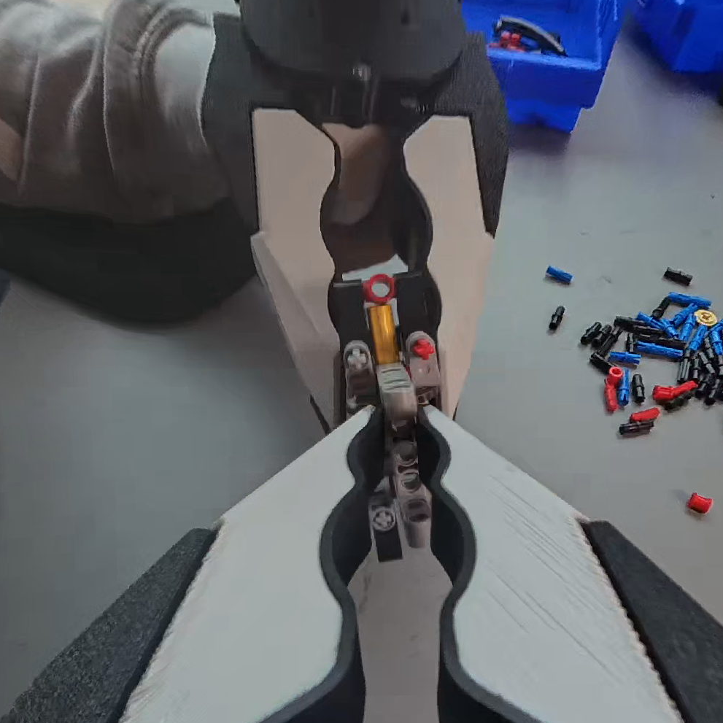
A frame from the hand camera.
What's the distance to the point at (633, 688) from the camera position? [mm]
61 mm
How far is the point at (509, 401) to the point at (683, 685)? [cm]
23.4 cm
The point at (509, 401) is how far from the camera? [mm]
292 mm
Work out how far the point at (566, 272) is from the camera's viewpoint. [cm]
35.7 cm
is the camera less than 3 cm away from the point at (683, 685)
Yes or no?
No
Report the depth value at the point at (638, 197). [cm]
42.3 cm
